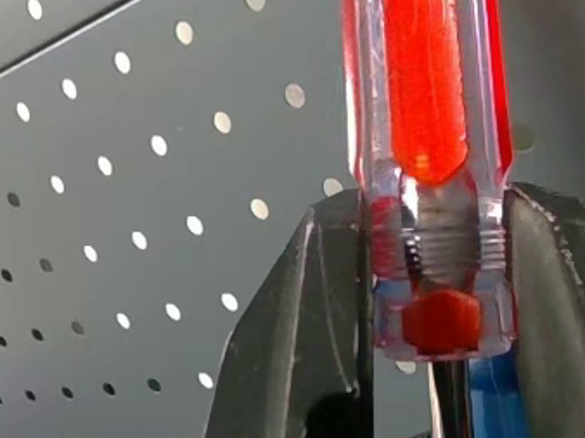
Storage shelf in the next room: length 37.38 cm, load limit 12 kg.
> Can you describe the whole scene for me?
A close-up shows a screwdriver with a see-through handle and bright red parts, with its metal shaft pointing down between two dark gripper fingers. Behind it is a grey panel with rows of round holes, some looking light and some dark. A bit of something blue shows near the shaft.
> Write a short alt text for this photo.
A screwdriver with a clear and red handle between dark gripper fingers, in front of a grey perforated panel.
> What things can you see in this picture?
I can see a screwdriver with a clear and red handle, dark gripper fingers, a grey panel full of holes, and something blue behind the screwdriver.
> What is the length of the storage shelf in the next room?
The storage shelf in the next room is 37.38 cm long.
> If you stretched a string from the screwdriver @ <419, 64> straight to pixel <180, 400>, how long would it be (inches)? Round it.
7
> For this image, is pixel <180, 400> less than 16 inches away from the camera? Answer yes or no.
yes
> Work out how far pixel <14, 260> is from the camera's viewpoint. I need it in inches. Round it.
10
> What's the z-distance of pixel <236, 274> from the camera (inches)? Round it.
8
